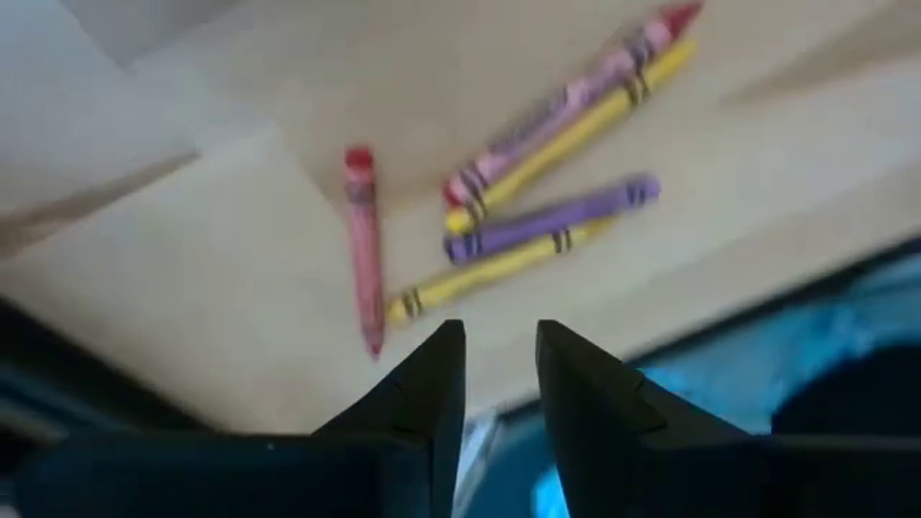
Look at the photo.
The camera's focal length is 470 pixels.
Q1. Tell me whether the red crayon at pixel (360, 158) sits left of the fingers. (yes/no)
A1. yes

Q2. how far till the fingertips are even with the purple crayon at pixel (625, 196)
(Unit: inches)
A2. 2.8 in in the pointing direction.

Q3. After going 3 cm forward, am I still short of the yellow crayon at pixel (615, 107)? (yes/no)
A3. yes

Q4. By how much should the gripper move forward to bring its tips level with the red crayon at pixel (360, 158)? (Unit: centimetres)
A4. 4.6 cm more.

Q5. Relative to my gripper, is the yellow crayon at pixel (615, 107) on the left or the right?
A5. I'm going with right.

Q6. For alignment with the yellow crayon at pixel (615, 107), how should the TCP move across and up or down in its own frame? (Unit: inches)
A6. The gripper should go 1.4 in right and 2.0 in up.

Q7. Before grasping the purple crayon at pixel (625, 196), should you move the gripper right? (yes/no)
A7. yes

